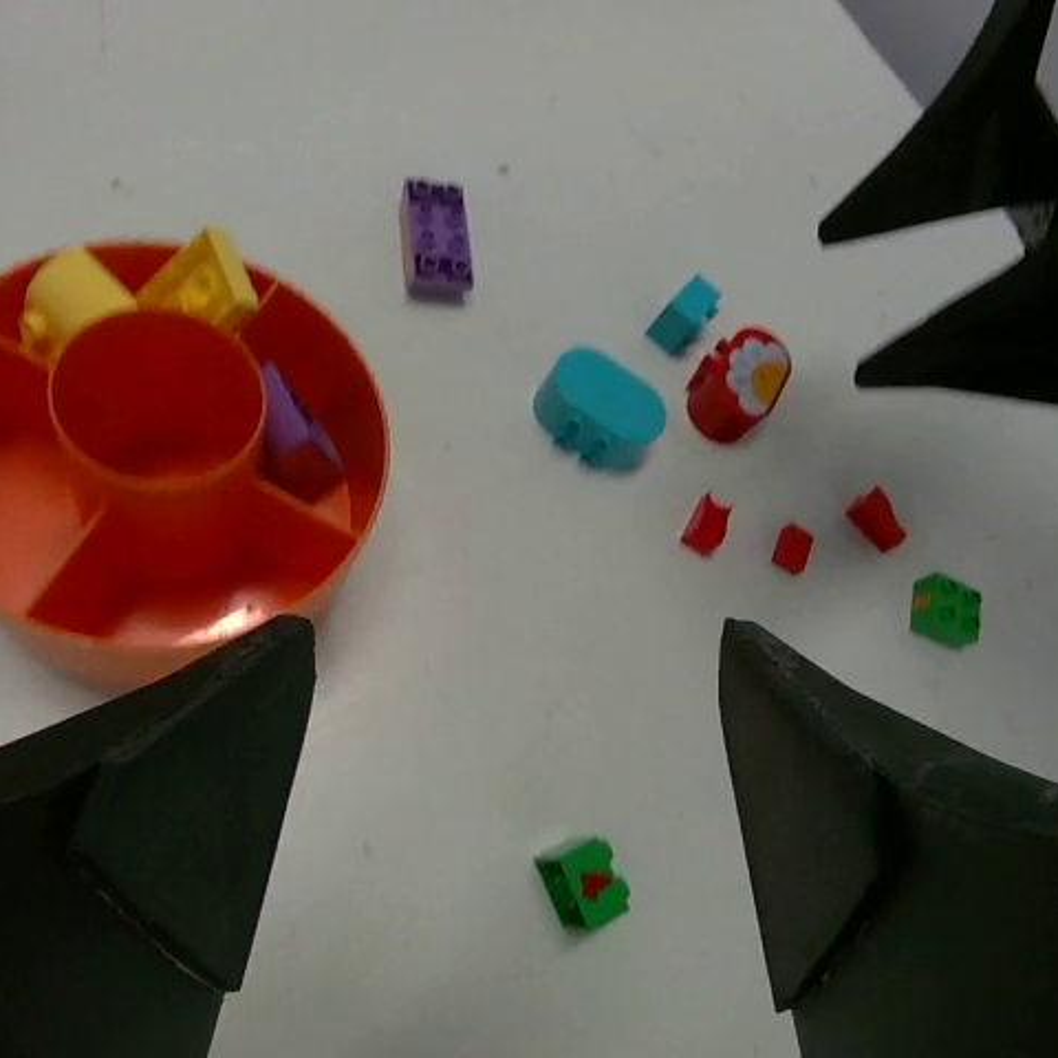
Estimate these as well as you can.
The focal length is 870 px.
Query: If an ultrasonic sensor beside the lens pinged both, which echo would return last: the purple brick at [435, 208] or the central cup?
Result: The purple brick.
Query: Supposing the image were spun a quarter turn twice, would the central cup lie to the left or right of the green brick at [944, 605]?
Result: Right.
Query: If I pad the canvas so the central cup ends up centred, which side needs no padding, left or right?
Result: Right.
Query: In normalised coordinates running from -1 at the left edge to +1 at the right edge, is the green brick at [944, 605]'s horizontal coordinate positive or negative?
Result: Positive.
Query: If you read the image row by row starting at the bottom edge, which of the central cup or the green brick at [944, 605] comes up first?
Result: The green brick.
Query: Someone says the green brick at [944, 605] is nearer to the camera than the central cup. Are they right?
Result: No.
